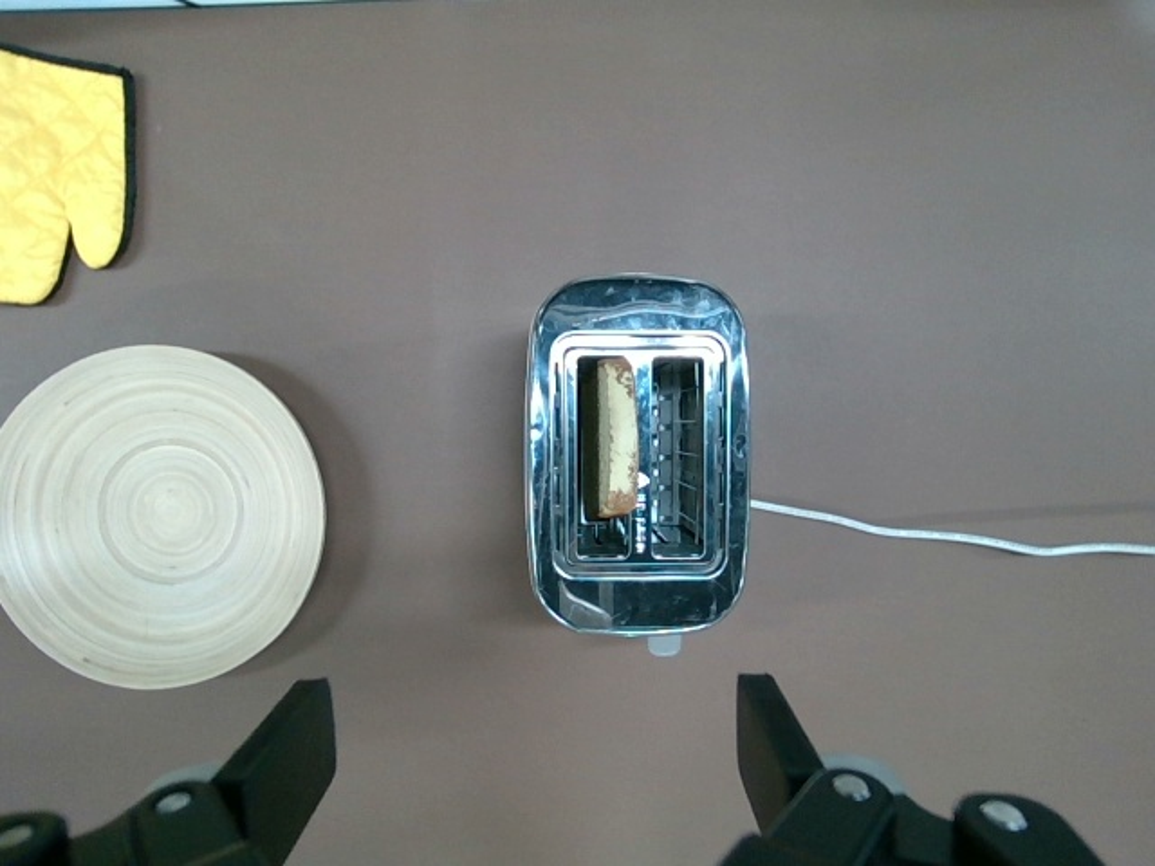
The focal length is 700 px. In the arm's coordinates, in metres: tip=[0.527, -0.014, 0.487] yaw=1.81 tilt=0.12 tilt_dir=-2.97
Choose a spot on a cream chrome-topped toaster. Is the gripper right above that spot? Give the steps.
Cream chrome-topped toaster: pixel (636, 451)
Going straight down, the gripper lands at: (558, 524)
Gap right in the picture: about 0.049 m
Gap up in the picture: about 0.050 m
Picture right, in the arm's axes = (cos(yaw), sin(yaw)) = (cos(1.81), sin(1.81)) = (-0.237, 0.972)
Picture up, in the arm's axes = (-sin(yaw), cos(yaw)) = (-0.972, -0.237)
Move = gap right * picture right + gap up * picture up = 0.049 * (-0.237, 0.972) + 0.050 * (-0.972, -0.237) = (-0.060, 0.036) m
Target = tip + move = (0.527, -0.014) + (-0.060, 0.036) = (0.467, 0.022) m
Distance to move = sqrt((-0.060)^2 + 0.036^2) = 0.070 m
Lined up (within 0.02 m)? 0.070 >= 0.02, so no
